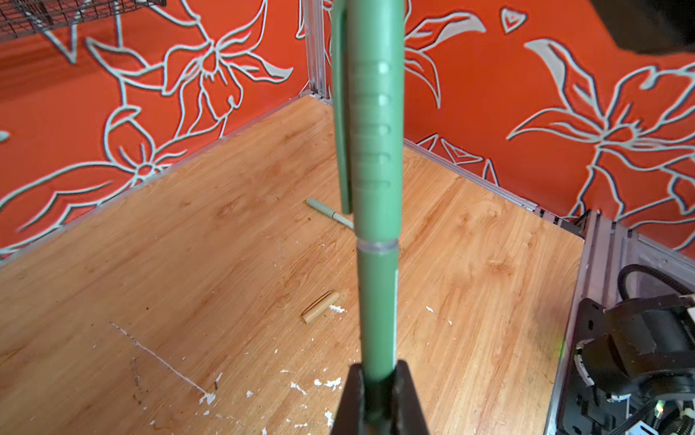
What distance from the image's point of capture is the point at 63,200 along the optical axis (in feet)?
1.599

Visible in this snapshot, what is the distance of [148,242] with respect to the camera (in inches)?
18.44

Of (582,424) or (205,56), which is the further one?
(205,56)

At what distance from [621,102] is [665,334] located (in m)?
0.352

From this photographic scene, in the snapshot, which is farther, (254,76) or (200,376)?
(254,76)

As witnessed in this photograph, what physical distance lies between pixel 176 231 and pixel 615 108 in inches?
29.62

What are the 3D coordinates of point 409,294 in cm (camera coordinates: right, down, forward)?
(9.8, 11.1, 42.0)

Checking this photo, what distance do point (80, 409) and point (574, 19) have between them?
813 millimetres

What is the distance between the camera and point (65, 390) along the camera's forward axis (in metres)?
0.347

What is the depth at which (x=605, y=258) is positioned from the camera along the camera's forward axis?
46.5 cm

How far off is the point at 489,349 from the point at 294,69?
0.733 m

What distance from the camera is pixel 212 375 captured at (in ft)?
1.164

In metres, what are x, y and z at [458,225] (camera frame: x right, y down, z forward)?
(0.209, 0.013, 0.505)

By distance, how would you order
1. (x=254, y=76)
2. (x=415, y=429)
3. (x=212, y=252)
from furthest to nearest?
(x=254, y=76) → (x=212, y=252) → (x=415, y=429)

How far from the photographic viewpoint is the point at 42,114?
429mm

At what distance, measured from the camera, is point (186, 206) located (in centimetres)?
51.6

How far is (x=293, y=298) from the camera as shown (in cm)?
41.5

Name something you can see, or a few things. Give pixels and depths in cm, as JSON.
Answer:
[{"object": "pale mint pen", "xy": [329, 209], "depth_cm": 50.9}, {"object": "green cap", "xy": [368, 108], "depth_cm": 5.9}]
